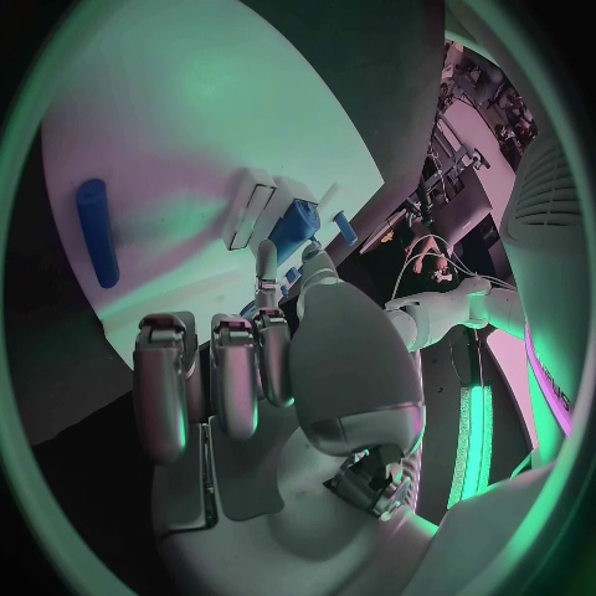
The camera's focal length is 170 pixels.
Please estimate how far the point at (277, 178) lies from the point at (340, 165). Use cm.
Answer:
7.8 centimetres
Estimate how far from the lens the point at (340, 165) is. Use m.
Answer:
0.149 metres
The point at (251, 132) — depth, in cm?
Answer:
7.5 centimetres
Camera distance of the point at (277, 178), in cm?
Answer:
11.6 centimetres
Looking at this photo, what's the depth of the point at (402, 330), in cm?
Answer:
31.1 centimetres
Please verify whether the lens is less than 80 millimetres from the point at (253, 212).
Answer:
no
